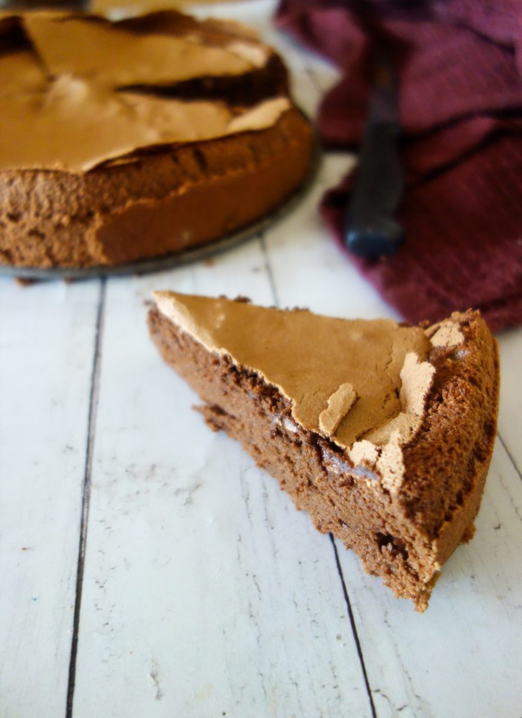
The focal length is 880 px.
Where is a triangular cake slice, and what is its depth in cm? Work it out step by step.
Location: (350, 417)
Opposite edges: (154, 294), (479, 501)
Apparent size = √((479 − 154)² + (501 − 294)²) = 385 px
Physical size ≈ 11.5 cm
Depth = focal length × physical size / apparent size = 880 × 11.5 / 385 = 26.3 cm
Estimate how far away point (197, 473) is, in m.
0.280
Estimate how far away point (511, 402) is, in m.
0.298
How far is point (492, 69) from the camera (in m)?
0.373
